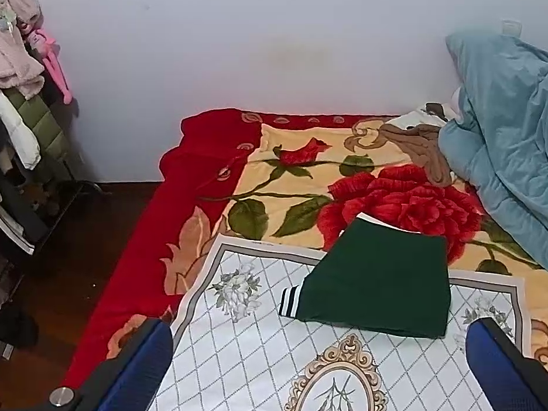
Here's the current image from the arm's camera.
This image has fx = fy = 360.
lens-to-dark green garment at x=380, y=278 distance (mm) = 803
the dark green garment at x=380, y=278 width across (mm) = 315
